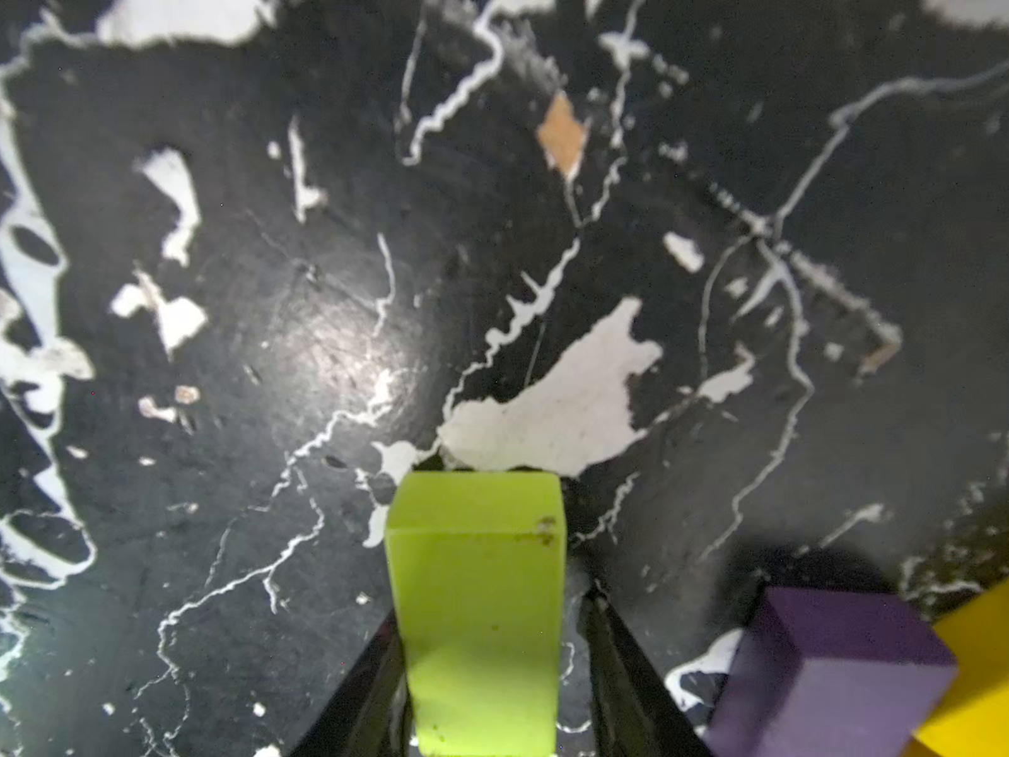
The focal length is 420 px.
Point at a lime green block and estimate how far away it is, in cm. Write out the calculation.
Position in the image: (477, 609)
Opposite edges: (395, 613), (562, 613)
Span in pixels = 562 - 395 = 167 px
True span ≈ 2.8 cm
Distance = focal length × true span / span in pixels = 420 × 2.8 / 167 = 7.0 cm
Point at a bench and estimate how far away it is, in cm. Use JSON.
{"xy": [309, 327], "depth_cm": 6.9}
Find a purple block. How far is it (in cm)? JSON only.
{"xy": [833, 674], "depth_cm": 7.6}
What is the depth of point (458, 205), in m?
0.061
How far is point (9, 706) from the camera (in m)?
0.114
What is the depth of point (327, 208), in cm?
6.2
